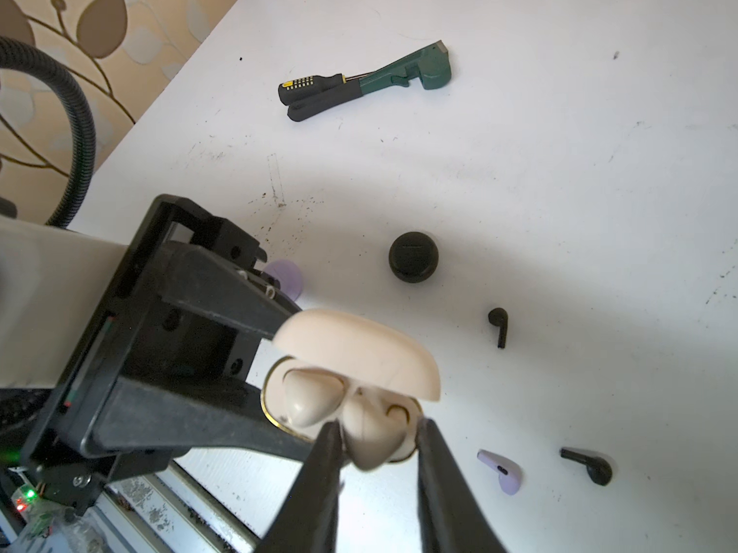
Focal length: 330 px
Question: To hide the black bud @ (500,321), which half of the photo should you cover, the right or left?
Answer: right

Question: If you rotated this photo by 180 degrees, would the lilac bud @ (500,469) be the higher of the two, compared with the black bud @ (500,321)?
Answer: yes

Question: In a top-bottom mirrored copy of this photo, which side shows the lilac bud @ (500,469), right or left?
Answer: right

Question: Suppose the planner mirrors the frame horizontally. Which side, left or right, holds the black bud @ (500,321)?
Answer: left

